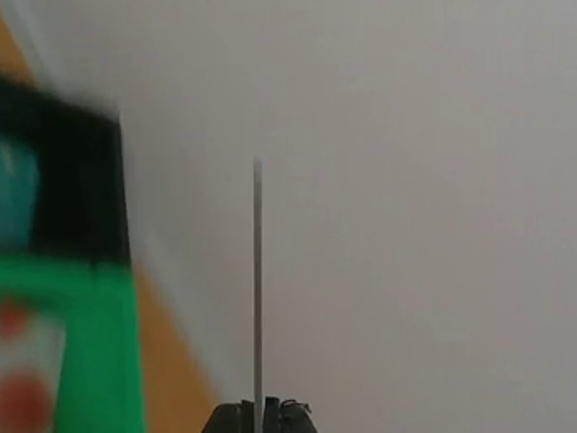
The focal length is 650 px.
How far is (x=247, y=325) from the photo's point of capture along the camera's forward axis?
0.582 m

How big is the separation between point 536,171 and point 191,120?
0.838ft

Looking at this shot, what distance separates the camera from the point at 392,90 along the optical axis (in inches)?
17.53

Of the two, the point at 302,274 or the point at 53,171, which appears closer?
the point at 53,171

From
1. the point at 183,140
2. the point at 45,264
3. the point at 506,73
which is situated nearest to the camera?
the point at 45,264

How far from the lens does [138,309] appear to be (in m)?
0.553

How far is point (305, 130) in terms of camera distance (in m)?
0.481

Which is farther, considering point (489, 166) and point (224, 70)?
point (224, 70)

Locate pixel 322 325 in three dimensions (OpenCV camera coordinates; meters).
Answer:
(0.028, 0.092, 0.552)

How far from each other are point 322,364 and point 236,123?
222 millimetres

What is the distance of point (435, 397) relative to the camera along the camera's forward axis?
542 millimetres

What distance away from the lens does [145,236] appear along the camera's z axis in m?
0.579

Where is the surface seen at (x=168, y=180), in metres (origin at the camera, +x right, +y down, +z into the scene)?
(-0.101, -0.031, 0.545)

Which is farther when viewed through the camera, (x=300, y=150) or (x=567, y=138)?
(x=300, y=150)

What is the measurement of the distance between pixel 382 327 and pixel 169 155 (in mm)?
222

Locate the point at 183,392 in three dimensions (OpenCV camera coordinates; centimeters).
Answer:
(-9.3, 15.5, 57.4)

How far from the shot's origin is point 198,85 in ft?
1.628

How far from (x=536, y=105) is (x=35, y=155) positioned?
1.129ft

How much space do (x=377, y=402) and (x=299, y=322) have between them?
9.6cm

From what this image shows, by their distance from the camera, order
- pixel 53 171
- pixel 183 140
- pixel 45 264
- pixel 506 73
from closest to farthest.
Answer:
1. pixel 45 264
2. pixel 506 73
3. pixel 53 171
4. pixel 183 140

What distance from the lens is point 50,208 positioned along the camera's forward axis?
0.466 metres

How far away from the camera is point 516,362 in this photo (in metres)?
0.501

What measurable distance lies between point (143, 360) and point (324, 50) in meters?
0.291
